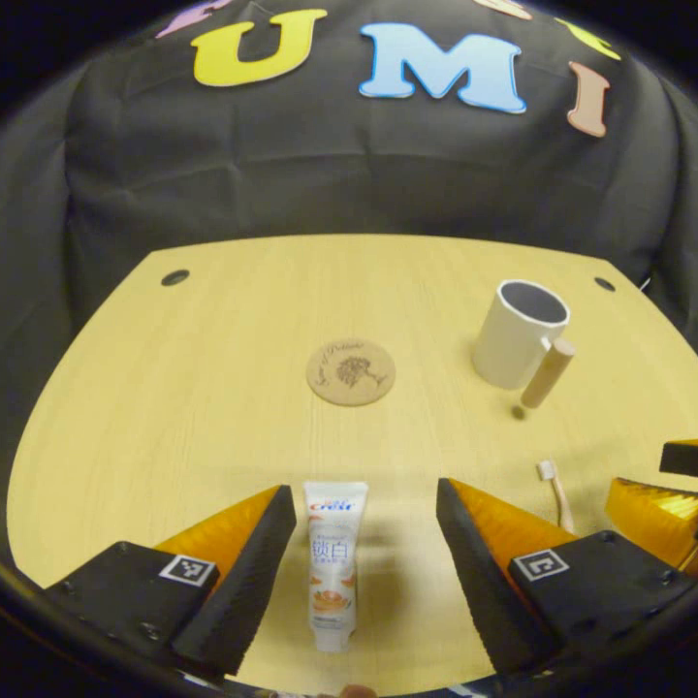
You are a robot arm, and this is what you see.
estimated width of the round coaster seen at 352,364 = 9.6 cm
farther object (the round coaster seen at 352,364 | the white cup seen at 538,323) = The round coaster
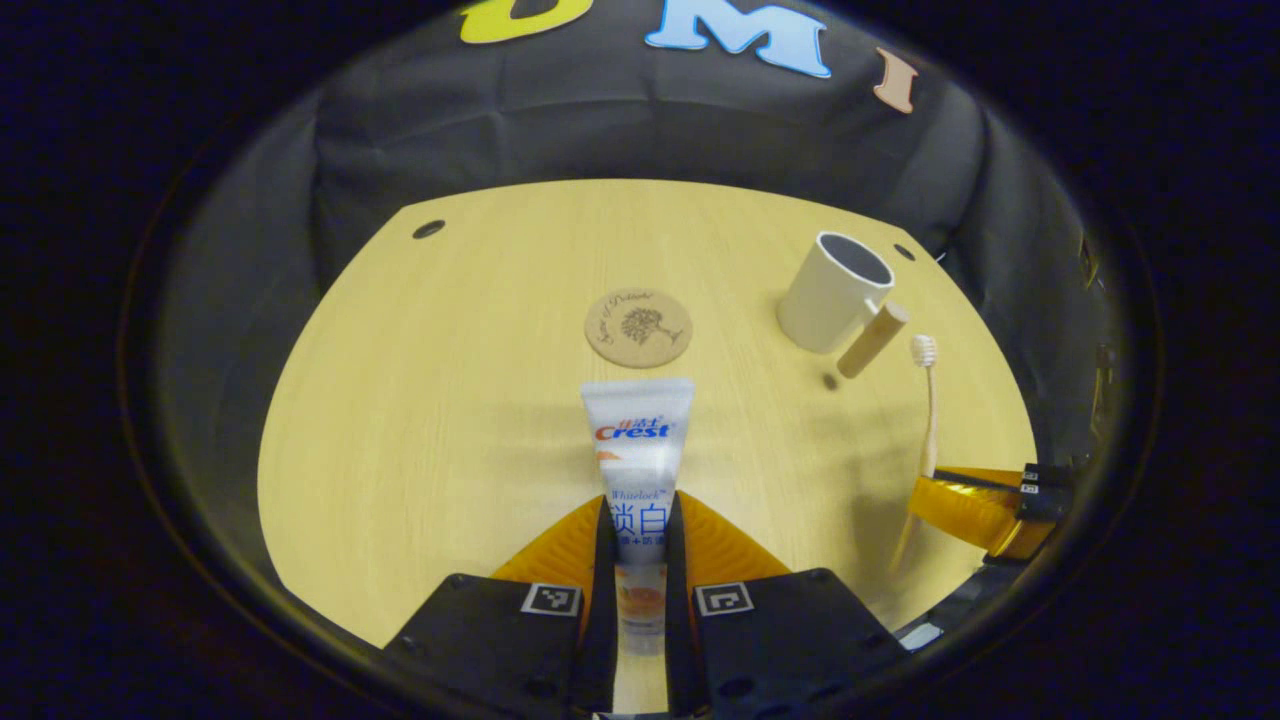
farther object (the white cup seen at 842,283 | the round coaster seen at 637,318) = The round coaster
